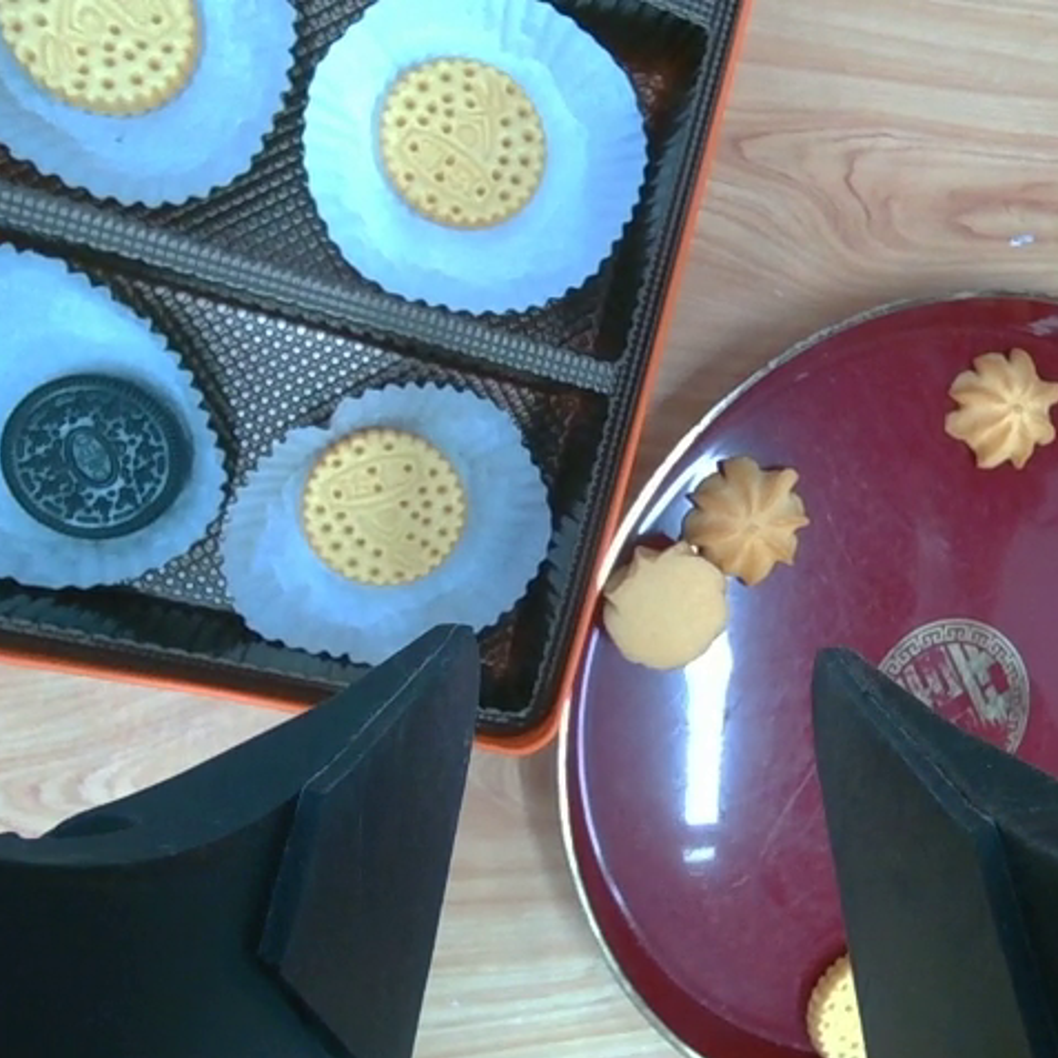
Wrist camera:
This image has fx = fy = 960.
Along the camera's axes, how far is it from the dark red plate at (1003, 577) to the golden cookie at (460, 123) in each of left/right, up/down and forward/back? Left: 18.7 centimeters / up: 13.5 centimeters / back: 7.9 centimeters
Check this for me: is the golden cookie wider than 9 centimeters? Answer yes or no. No
